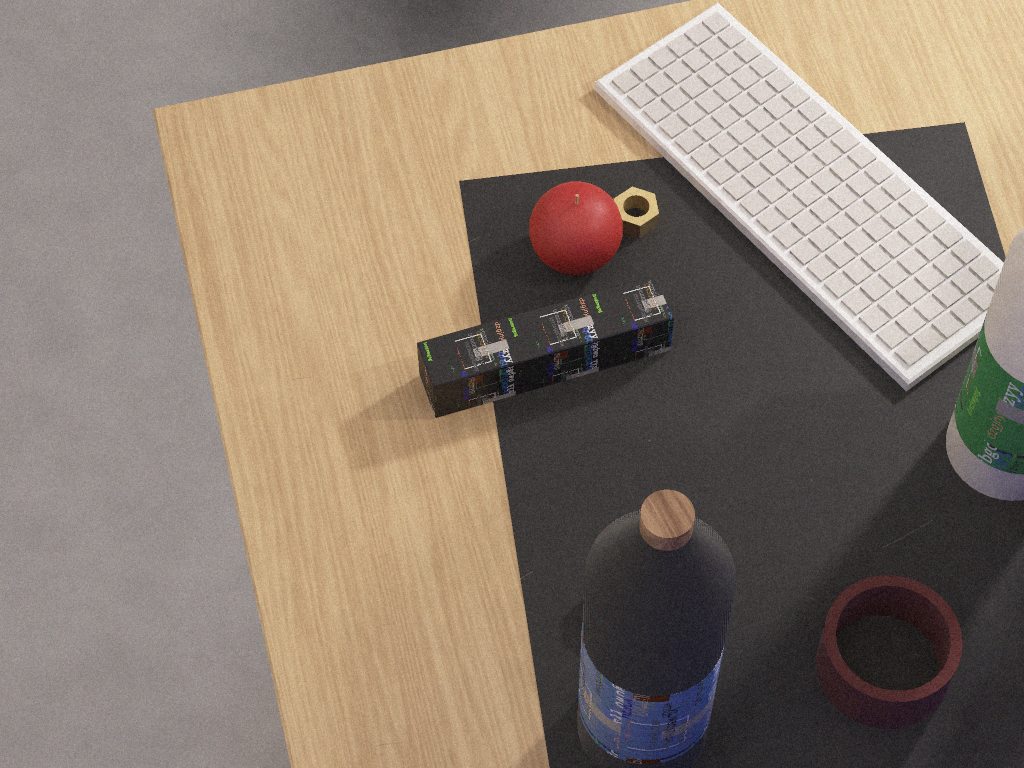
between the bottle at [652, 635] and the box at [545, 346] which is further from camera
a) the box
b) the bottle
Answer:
a
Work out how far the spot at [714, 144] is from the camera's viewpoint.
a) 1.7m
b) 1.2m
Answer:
a
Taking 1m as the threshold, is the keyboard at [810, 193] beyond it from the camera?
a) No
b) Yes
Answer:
b
